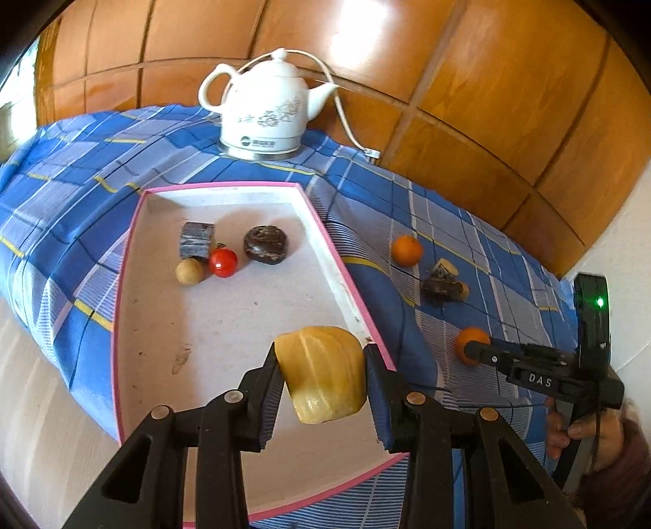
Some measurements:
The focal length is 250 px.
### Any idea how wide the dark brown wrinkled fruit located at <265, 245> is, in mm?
40 mm

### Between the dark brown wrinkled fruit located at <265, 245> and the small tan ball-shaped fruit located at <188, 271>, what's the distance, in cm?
Around 7.2 cm, point to point.

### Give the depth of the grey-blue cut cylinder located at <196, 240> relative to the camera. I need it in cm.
18.7 cm, roughly.

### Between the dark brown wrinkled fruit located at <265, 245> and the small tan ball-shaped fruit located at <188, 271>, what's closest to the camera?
The small tan ball-shaped fruit, by the look of it.

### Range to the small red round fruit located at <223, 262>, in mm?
That's 196 mm.

